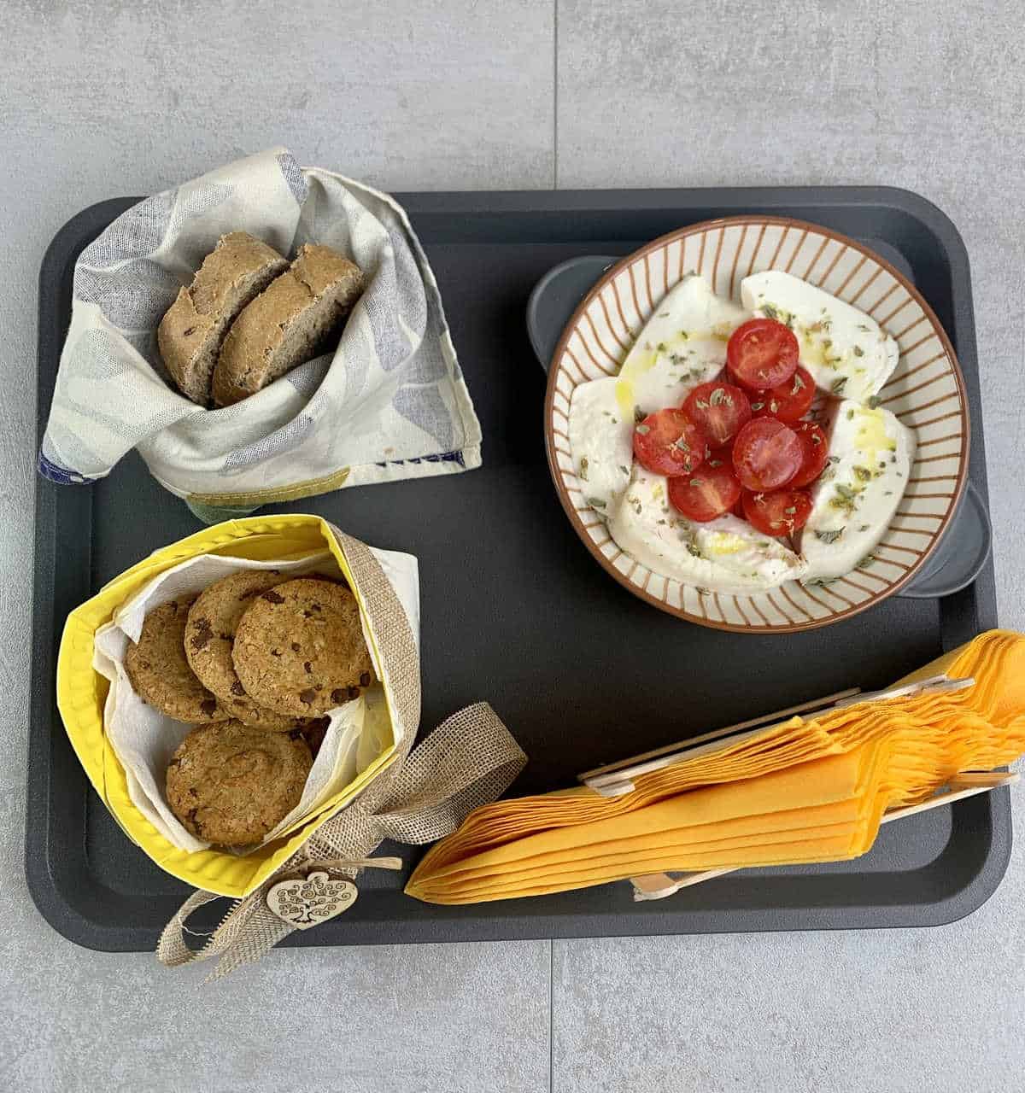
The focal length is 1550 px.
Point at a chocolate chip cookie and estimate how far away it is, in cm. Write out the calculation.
Position in the image: (221, 642)
Opposite edges: (221, 578), (241, 721)
Span in the image = √((241 - 221)² + (721 - 578)²) = 144 px
Real span ≈ 6.2 cm
Distance from the camera = focal length · real span / span in the image = 1550 · 6.2 / 144 = 66.7 cm
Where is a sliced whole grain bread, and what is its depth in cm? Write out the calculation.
Position in the image: (213, 308)
Opposite edges: (174, 381), (254, 238)
Span in the image = √((254 - 174)² + (381 - 238)²) = 164 px
Real span ≈ 6.8 cm
Distance from the camera = focal length · real span / span in the image = 1550 · 6.8 / 164 = 64.3 cm
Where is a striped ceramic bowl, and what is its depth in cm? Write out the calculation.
Position in the image: (903, 394)
Opposite edges: (617, 262), (929, 551)
Span in the image = √((929 - 617)² + (551 - 262)²) = 425 px
Real span ≈ 19.1 cm
Distance from the camera = focal length · real span / span in the image = 1550 · 19.1 / 425 = 69.7 cm
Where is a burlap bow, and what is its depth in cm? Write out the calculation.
Position in the image: (389, 797)
Opposite edges: (219, 977), (474, 705)
Span in the image = √((474 - 219)² + (977 - 705)²) = 373 px
Real span ≈ 16.4 cm
Distance from the camera = focal length · real span / span in the image = 1550 · 16.4 / 373 = 68.2 cm
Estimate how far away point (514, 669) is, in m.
0.731
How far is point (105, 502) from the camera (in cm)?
74.0
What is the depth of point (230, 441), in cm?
65.7
